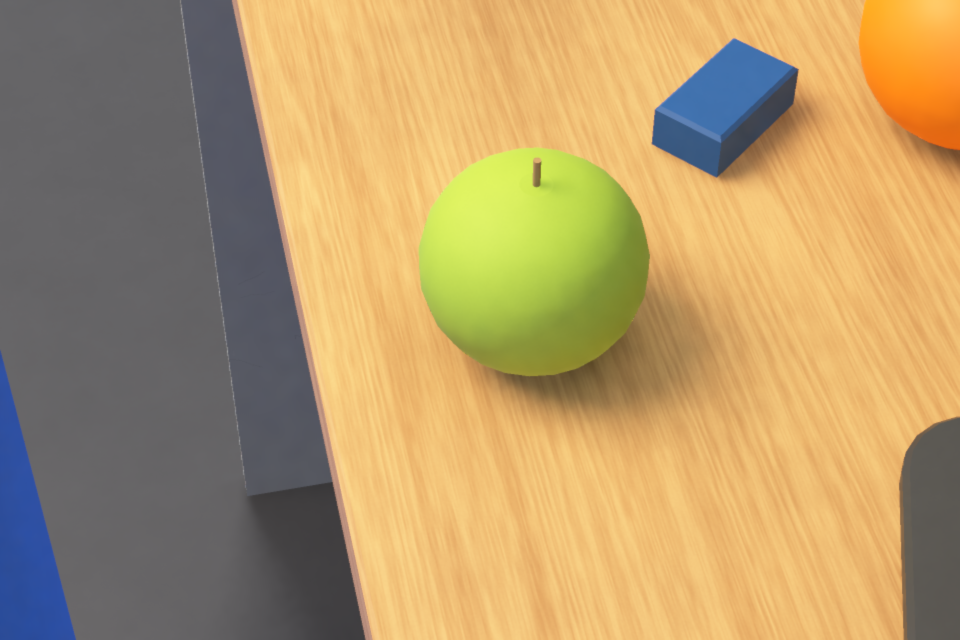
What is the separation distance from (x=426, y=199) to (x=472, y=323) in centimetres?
10.3

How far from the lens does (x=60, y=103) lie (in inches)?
78.84

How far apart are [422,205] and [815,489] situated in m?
0.18

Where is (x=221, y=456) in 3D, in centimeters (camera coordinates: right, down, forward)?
(-22.0, 11.6, 169.8)

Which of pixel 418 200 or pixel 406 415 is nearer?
pixel 406 415

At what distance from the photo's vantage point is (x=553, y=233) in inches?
23.70

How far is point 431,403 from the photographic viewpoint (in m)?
0.64

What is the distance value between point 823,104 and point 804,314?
10.8 centimetres

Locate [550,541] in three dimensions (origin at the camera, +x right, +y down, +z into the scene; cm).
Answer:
(2.1, 6.7, 60.4)

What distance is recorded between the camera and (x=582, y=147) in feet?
2.37

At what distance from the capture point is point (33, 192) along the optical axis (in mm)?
1915

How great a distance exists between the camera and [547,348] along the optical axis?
0.61m

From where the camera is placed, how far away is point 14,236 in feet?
6.15

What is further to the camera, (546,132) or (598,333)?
(546,132)

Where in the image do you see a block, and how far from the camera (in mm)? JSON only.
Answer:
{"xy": [724, 107], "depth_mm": 708}

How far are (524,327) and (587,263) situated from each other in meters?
0.03

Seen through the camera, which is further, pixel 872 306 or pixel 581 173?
pixel 872 306

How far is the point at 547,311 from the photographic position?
603 millimetres
